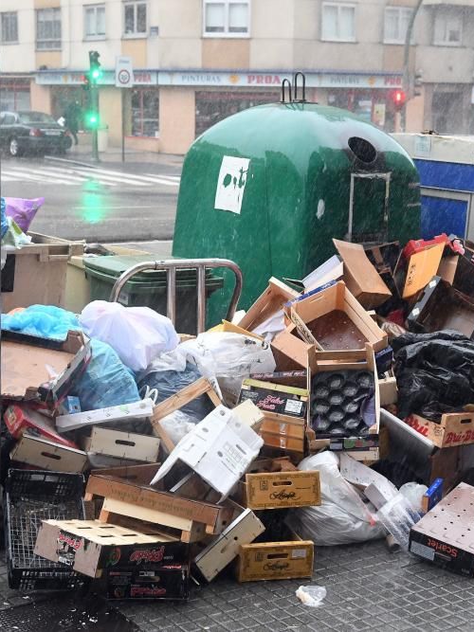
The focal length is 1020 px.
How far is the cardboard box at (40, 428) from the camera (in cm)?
487.1
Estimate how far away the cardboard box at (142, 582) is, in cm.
419.5
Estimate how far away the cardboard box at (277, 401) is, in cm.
518.4
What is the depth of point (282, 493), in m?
4.648
